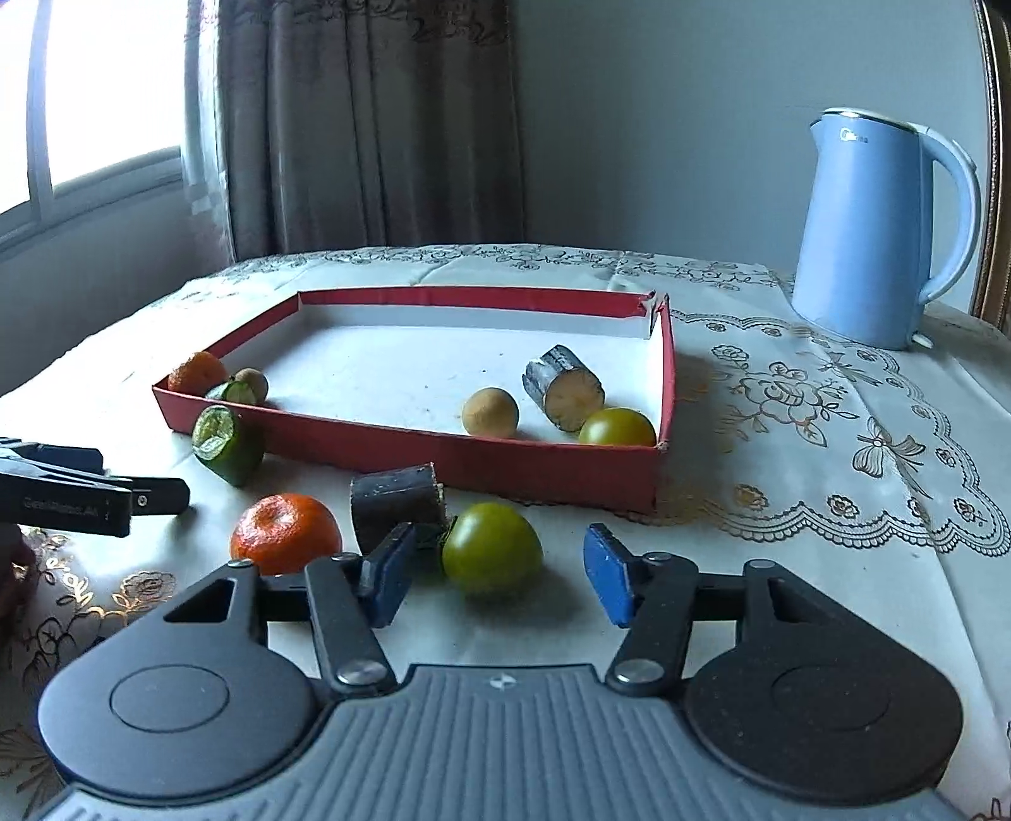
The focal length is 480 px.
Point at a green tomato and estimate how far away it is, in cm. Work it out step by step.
Location: (493, 551)
Edge pixels: (456, 586), (524, 518)
Apparent span = sqrt((524 - 456)^2 + (586 - 518)^2) = 96 px
Physical span: about 3.3 cm
Distance = focal length * physical span / apparent span = 480 * 3.3 / 96 = 16.5 cm
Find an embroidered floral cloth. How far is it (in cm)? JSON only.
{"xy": [847, 463], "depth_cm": 21.2}
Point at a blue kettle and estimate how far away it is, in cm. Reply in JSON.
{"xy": [865, 283], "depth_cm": 33.3}
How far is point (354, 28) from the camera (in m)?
0.728
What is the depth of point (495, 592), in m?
0.155
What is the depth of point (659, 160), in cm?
100.9
